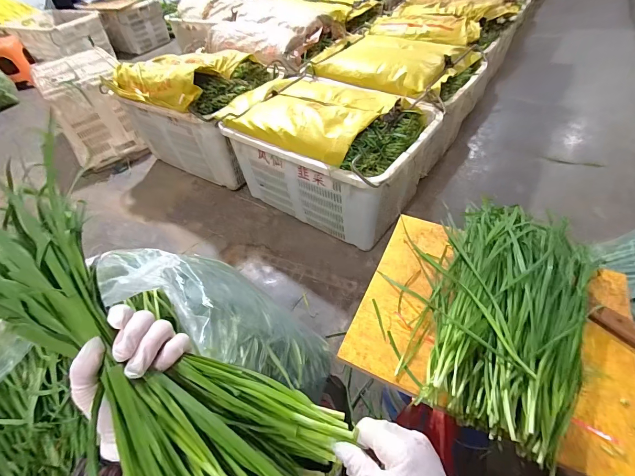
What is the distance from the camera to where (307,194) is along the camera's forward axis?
3.672 ft

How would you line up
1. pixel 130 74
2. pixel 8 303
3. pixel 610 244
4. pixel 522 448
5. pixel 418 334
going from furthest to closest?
pixel 130 74 → pixel 610 244 → pixel 418 334 → pixel 522 448 → pixel 8 303

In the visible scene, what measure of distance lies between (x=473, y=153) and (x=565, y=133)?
48.7 centimetres

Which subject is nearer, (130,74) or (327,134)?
(327,134)

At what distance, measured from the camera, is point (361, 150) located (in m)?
0.898

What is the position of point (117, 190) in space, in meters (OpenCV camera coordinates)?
(-1.000, -0.239, 1.601)

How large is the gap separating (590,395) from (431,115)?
3.046 ft

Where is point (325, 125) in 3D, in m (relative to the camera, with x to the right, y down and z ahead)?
(0.023, -0.335, 0.956)

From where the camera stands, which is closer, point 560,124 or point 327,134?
point 327,134

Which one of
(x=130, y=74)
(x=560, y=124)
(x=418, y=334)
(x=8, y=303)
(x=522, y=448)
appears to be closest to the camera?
(x=8, y=303)

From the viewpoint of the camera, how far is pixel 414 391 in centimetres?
47.3

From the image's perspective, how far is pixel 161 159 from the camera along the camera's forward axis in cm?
172.3

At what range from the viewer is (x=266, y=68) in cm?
141.7

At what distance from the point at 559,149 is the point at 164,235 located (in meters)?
1.885

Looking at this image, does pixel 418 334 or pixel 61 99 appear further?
pixel 61 99

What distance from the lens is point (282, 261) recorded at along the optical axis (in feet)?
3.856

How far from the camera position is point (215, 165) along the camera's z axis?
1.376 m

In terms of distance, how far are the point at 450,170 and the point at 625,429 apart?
1.248 m

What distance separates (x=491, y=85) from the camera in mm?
1960

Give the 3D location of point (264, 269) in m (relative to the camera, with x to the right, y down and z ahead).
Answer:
(-0.192, 0.113, 1.159)

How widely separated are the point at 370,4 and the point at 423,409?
6.961 ft

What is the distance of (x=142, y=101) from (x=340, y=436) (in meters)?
1.501

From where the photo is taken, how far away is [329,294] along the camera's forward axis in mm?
1079
